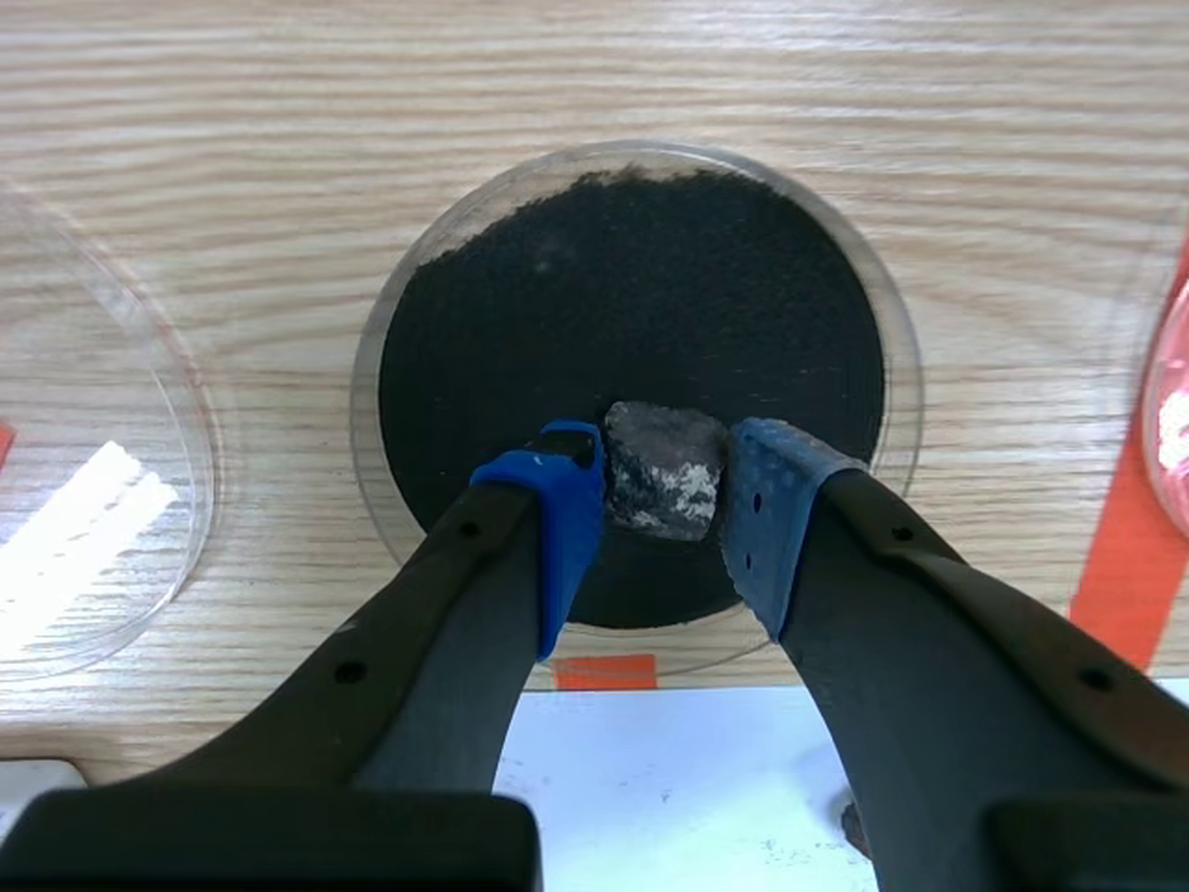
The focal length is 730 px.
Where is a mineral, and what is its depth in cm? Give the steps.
Pixel: (664, 471)
Edge pixels: (607, 464), (720, 480)
Size in the image = sqrt((720 - 607)^2 + (480 - 464)^2) = 114 px
Actual size ≈ 2.1 cm
Depth = focal length * actual size / size in the image = 730 * 2.1 / 114 = 13.4 cm
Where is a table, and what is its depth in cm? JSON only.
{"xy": [560, 77], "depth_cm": 10.5}
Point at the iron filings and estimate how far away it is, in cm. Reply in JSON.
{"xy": [632, 300], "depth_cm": 11.6}
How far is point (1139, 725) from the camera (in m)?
0.07
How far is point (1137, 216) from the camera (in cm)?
11.4
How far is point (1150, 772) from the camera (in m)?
0.06
